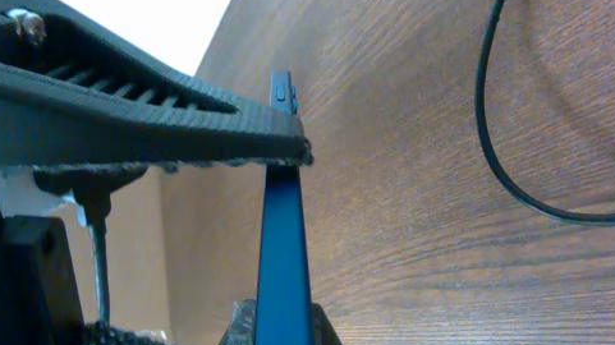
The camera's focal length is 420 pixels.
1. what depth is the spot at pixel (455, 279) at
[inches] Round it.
10 inches
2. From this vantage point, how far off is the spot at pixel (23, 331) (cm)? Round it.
13 centimetres
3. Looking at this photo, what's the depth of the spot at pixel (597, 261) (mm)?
181 millimetres
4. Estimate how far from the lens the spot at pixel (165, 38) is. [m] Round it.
0.62 metres
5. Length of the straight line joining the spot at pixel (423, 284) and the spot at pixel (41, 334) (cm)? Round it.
21 centimetres
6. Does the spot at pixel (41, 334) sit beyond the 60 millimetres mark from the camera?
Yep
